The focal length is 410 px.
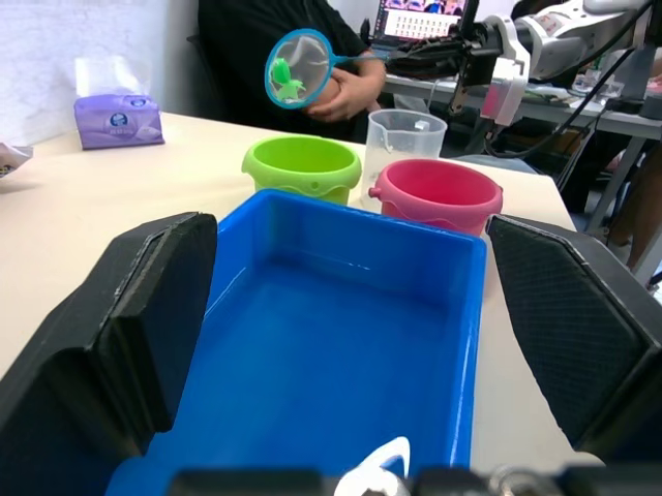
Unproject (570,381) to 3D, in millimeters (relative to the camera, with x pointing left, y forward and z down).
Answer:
(-41, 68, 23)

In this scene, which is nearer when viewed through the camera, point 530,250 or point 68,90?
point 530,250

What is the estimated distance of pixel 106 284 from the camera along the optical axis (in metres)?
0.061

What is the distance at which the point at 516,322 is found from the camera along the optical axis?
86 millimetres

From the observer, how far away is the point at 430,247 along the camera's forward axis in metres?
0.309

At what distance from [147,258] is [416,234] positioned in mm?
264

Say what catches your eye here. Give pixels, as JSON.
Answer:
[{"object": "clear cup", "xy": [404, 133]}, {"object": "person", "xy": [357, 91]}]

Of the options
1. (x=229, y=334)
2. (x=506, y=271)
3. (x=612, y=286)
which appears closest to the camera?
(x=612, y=286)

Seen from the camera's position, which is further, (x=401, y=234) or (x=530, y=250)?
(x=401, y=234)

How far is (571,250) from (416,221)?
0.876 feet

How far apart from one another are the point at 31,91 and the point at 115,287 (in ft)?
2.287

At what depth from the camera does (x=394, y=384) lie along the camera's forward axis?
0.249 m

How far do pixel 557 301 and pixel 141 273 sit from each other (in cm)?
7.0

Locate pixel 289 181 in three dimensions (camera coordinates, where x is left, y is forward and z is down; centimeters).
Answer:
(3.6, 34.7, -5.8)

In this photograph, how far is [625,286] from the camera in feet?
0.202

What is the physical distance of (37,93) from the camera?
58.5 centimetres

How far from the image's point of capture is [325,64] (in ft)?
1.443

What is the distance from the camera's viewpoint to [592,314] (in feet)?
0.204
